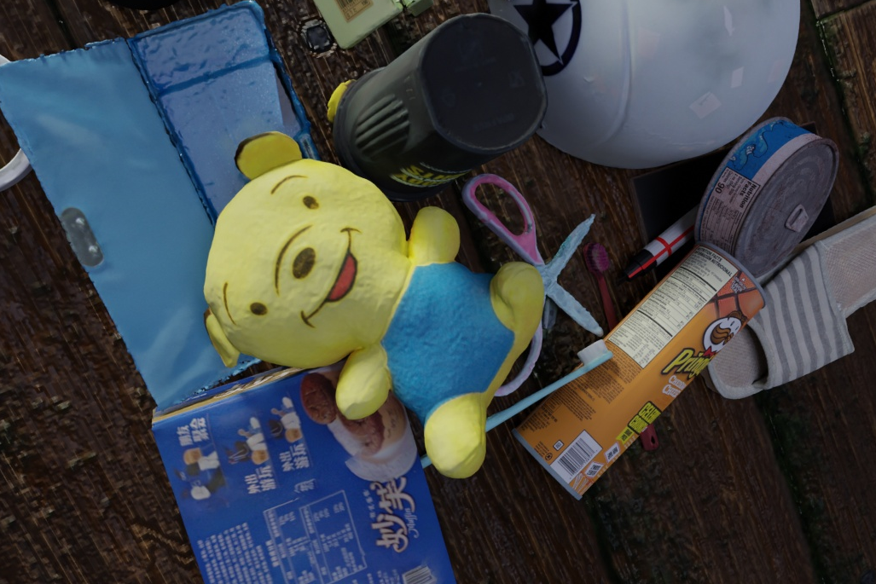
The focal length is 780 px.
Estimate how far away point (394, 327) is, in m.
0.45
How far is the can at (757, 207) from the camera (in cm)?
64.8
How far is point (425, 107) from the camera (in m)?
0.44
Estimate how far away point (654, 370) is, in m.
0.59
